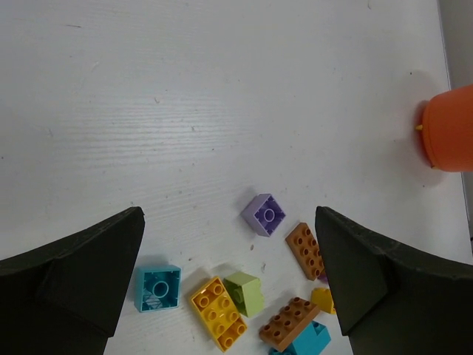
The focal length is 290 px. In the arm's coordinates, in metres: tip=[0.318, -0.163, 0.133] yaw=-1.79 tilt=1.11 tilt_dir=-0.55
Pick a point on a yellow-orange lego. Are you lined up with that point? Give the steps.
Yellow-orange lego: at (219, 310)
Where the gripper would land if lowered vertically: (156, 215)
Gap right in the picture ≈ 0.055 m
Gap up in the picture ≈ -0.086 m
Picture right, in the arm's axes = (cos(yaw), sin(yaw)) = (cos(-1.79), sin(-1.79)) = (-0.217, -0.976)
Picture up, in the arm's axes = (-sin(yaw), cos(yaw)) = (0.976, -0.217)
Move = gap right · picture right + gap up · picture up = 0.055 · (-0.217, -0.976) + (-0.086) · (0.976, -0.217) = (-0.096, -0.035) m
Goal = tip + move = (0.318, -0.163) + (-0.096, -0.035) = (0.222, -0.198) m
Distance to move = √((-0.096)² + (-0.035)²) = 0.102 m
Lined up (within 0.02 m)? 0.102 ≥ 0.02, so no
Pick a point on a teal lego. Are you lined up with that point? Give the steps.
Teal lego: at (157, 287)
Where the gripper would land if lowered vertically: (156, 215)
Gap right in the picture ≈ -0.002 m
Gap up in the picture ≈ -0.059 m
Picture right, in the arm's axes = (cos(yaw), sin(yaw)) = (cos(-1.79), sin(-1.79)) = (-0.217, -0.976)
Picture up, in the arm's axes = (-sin(yaw), cos(yaw)) = (0.976, -0.217)
Move = gap right · picture right + gap up · picture up = -0.002 · (-0.217, -0.976) + (-0.059) · (0.976, -0.217) = (-0.057, 0.015) m
Goal = tip + move = (0.318, -0.163) + (-0.057, 0.015) = (0.261, -0.148) m
Distance to move = √((-0.057)² + 0.015²) = 0.059 m
Lined up (within 0.02 m)? 0.059 ≥ 0.02, so no
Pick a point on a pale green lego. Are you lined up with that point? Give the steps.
Pale green lego: at (245, 293)
Where the gripper would land if lowered vertically: (156, 215)
Gap right in the picture ≈ 0.075 m
Gap up in the picture ≈ -0.071 m
Picture right, in the arm's axes = (cos(yaw), sin(yaw)) = (cos(-1.79), sin(-1.79)) = (-0.217, -0.976)
Picture up, in the arm's axes = (-sin(yaw), cos(yaw)) = (0.976, -0.217)
Move = gap right · picture right + gap up · picture up = 0.075 · (-0.217, -0.976) + (-0.071) · (0.976, -0.217) = (-0.086, -0.058) m
Goal = tip + move = (0.318, -0.163) + (-0.086, -0.058) = (0.232, -0.221) m
Distance to move = √((-0.086)² + (-0.058)²) = 0.104 m
Lined up (within 0.02 m)? 0.104 ≥ 0.02, so no
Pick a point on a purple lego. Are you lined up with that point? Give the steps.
Purple lego: at (264, 214)
Where the gripper would land if lowered vertically: (156, 215)
Gap right in the picture ≈ 0.110 m
Gap up in the picture ≈ -0.001 m
Picture right, in the arm's axes = (cos(yaw), sin(yaw)) = (cos(-1.79), sin(-1.79)) = (-0.217, -0.976)
Picture up, in the arm's axes = (-sin(yaw), cos(yaw)) = (0.976, -0.217)
Move = gap right · picture right + gap up · picture up = 0.110 · (-0.217, -0.976) + (-0.001) · (0.976, -0.217) = (-0.025, -0.107) m
Goal = tip + move = (0.318, -0.163) + (-0.025, -0.107) = (0.293, -0.270) m
Distance to move = √((-0.025)² + (-0.107)²) = 0.110 m
Lined up (within 0.02 m)? 0.110 ≥ 0.02, so no
